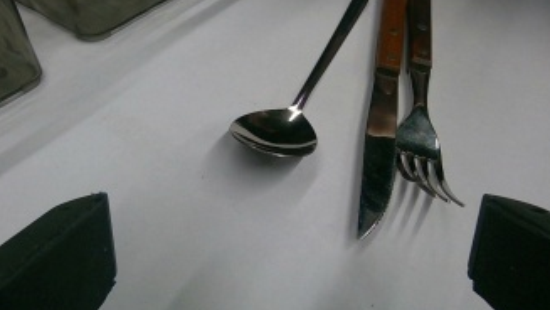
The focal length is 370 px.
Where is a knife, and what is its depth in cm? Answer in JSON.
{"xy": [380, 125], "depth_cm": 17.4}
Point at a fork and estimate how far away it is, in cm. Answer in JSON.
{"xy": [417, 159], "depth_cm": 16.6}
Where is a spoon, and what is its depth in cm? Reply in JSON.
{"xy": [275, 130], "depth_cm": 15.5}
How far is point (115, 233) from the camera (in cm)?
13.4
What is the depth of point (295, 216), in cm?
14.7
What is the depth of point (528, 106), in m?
0.207
